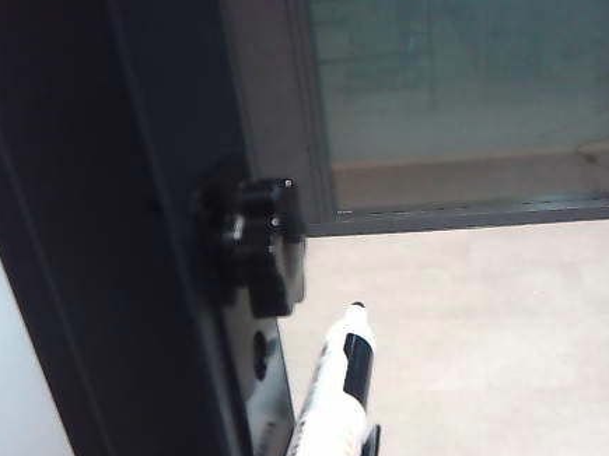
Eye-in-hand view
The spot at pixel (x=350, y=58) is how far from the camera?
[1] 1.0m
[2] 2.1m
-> [2] 2.1m
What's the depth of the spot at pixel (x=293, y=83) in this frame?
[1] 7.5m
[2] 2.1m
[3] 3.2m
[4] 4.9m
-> [2] 2.1m
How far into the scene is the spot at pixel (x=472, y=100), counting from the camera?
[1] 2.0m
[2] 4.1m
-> [1] 2.0m
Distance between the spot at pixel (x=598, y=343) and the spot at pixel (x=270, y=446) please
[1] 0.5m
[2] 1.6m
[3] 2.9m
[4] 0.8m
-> [2] 1.6m
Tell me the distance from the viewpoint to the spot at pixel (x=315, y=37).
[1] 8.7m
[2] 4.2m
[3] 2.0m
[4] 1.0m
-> [3] 2.0m
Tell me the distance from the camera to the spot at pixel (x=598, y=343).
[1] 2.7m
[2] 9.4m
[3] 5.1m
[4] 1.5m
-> [4] 1.5m
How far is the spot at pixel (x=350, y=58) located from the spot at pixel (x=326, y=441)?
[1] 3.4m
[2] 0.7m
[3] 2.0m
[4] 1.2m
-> [3] 2.0m
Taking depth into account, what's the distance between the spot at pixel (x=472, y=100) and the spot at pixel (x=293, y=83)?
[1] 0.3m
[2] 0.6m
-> [2] 0.6m
